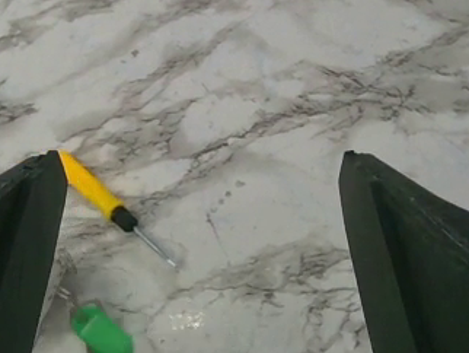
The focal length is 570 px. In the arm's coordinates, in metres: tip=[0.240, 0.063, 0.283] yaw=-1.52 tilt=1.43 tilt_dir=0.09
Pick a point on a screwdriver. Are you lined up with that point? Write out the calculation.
Screwdriver: pixel (79, 177)
Spot straight below the gripper: (317, 335)
Error right in the picture: about -0.177 m
Error up in the picture: about 0.124 m
Picture right, in the arm's axes = (cos(yaw), sin(yaw)) = (cos(-1.52), sin(-1.52)) = (0.051, -0.999)
Picture up, in the arm's axes = (-sin(yaw), cos(yaw)) = (0.999, 0.051)
Move = error right * picture right + error up * picture up = -0.177 * (0.051, -0.999) + 0.124 * (0.999, 0.051) = (0.115, 0.183) m
Target = tip + move = (0.240, 0.063) + (0.115, 0.183) = (0.355, 0.246) m
Length of the move = sqrt(0.115^2 + 0.183^2) = 0.216 m
Lined up (within 0.02 m)? 0.216 >= 0.02, so no
